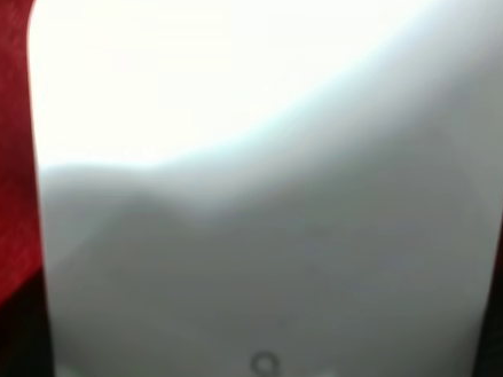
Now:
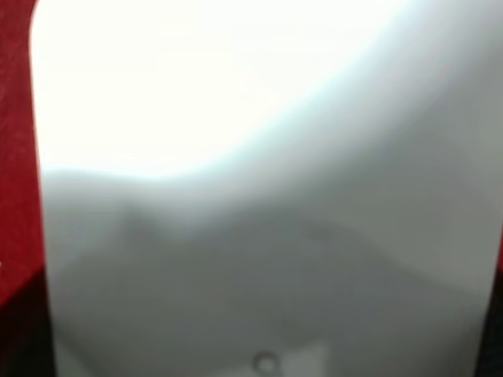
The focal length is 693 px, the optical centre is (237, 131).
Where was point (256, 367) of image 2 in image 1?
moved
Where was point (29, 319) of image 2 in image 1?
on the gripper
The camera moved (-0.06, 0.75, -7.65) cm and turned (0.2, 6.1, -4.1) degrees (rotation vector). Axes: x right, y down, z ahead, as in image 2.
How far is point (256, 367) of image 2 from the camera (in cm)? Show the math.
Same point in image 1: it moved, so can't triangulate
Depth by eye ≈ 8.9 cm
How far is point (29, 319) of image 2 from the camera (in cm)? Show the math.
Same point in image 1: it moves with the camera, so can't triangulate
Depth by eye ≈ 8.4 cm
